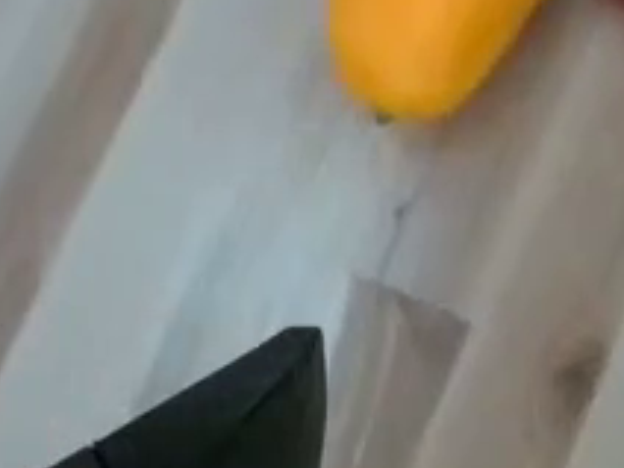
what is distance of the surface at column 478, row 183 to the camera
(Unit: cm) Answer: Depth: 30.2 centimetres.
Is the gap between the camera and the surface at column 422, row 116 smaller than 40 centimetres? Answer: yes
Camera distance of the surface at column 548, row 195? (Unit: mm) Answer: It's about 297 millimetres away.
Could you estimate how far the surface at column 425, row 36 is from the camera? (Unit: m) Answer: Estimated at 0.270 metres.
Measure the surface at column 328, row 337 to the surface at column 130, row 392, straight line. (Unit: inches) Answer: Roughly 2.5 inches.
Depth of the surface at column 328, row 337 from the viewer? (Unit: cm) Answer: Its depth is about 30.4 centimetres.
